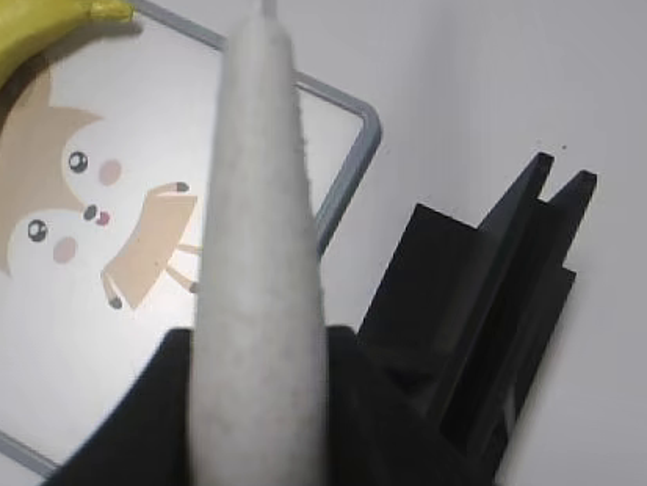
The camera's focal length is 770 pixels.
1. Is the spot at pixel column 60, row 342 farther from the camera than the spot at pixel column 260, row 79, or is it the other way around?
The spot at pixel column 60, row 342
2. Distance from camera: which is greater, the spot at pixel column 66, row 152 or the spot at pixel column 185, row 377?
The spot at pixel column 66, row 152
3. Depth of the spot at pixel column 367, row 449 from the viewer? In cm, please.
8.4 cm
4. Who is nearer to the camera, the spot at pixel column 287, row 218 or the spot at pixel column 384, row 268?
The spot at pixel column 287, row 218
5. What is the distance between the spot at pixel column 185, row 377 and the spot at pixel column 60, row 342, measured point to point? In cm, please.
27.5 cm
